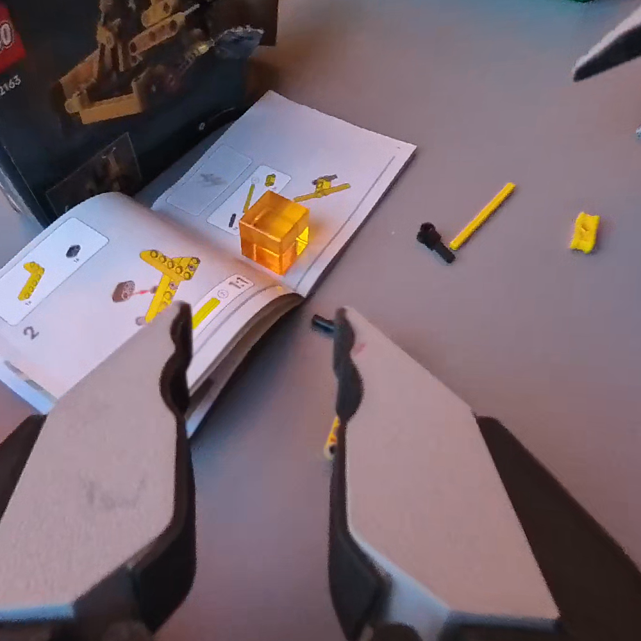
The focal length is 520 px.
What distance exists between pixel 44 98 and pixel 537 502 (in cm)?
22.9

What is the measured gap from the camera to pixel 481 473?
0.083 m

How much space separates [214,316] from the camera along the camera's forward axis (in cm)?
20.0

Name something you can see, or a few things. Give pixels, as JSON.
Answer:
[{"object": "loose black pin", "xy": [322, 324]}]

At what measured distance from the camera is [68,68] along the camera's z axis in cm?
21.1

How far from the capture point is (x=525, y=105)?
0.336 meters

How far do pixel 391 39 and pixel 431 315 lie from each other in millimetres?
217

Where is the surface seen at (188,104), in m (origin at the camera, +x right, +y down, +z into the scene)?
(-0.073, -0.116, 0.282)

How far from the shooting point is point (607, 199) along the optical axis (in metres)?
0.297

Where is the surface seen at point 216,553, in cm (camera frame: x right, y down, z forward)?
(-4.1, 9.2, 19.2)

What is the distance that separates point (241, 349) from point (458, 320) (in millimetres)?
105

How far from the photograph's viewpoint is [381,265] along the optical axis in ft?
0.884

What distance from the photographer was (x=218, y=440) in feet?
0.709

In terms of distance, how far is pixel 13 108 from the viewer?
19.9 cm
